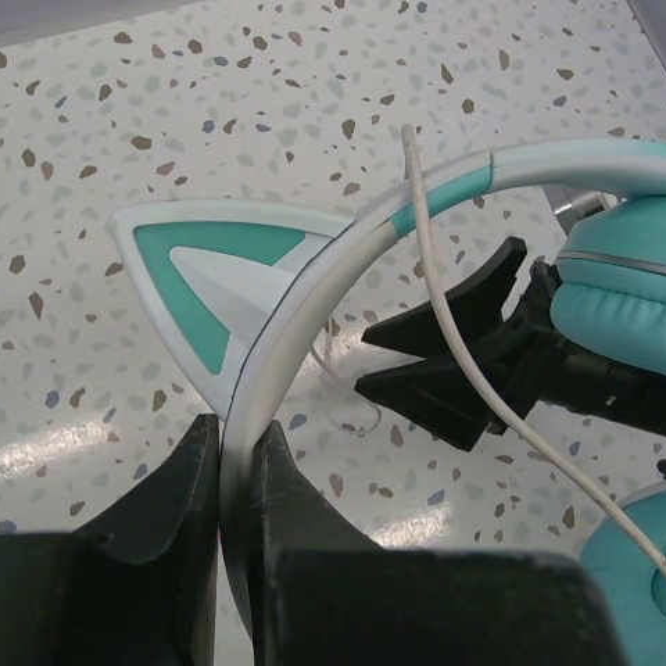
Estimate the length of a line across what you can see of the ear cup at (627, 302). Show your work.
Actual span ≈ 3.6 cm
Edges: (627, 201), (627, 362)
Apparent span = 362 - 201 = 161 px
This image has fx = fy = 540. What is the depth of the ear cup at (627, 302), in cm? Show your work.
Depth = focal length × actual span / apparent span = 540 × 3.6 / 161 = 12.1 cm
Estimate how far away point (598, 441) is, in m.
0.522
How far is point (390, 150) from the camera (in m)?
0.575
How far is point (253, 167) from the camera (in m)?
0.557
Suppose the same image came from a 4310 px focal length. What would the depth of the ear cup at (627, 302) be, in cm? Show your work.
Depth = focal length × actual span / apparent span = 4310 × 3.6 / 161 = 96.4 cm
